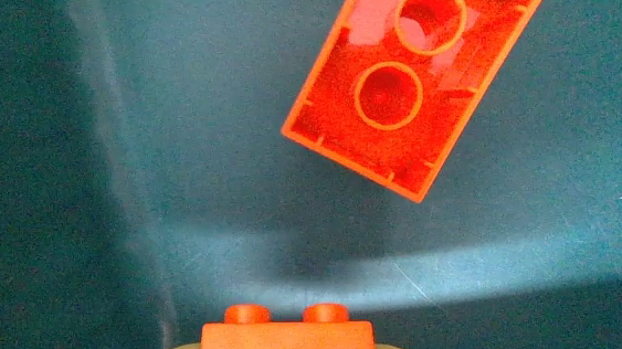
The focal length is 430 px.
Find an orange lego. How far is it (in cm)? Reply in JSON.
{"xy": [434, 16], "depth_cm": 9.3}
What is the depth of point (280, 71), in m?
0.107
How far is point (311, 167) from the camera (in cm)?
11.1
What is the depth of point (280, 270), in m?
0.119
